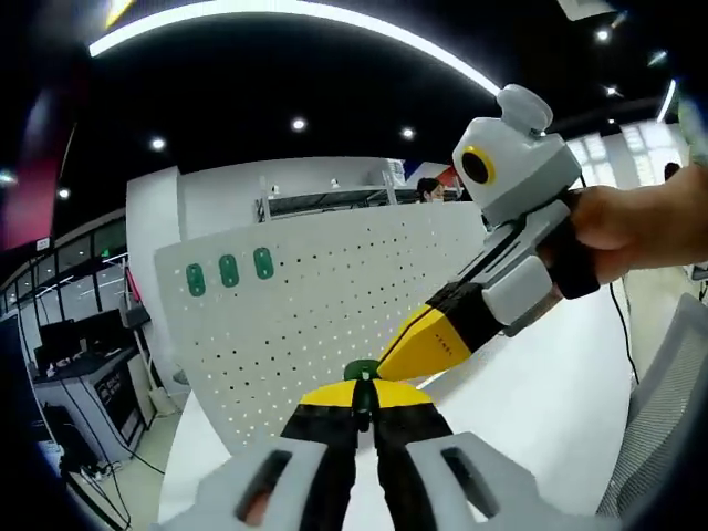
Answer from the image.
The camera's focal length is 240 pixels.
The range from the camera to the white pegboard mounting plate at (331, 300) is 35.6 cm.
The estimated depth of the point at (312, 254) from the camera is 34.6 cm.
From the white table at (531, 398) to the white pegboard mounting plate at (331, 300) it is 38.5 cm.
The estimated depth of the point at (476, 132) from the camera is 10.7 cm.
The point at (328, 170) is farther from the camera than the white table at (531, 398) by 276.9 cm.
From where the picture was taken, the point at (309, 160) is about 291.5 cm away.
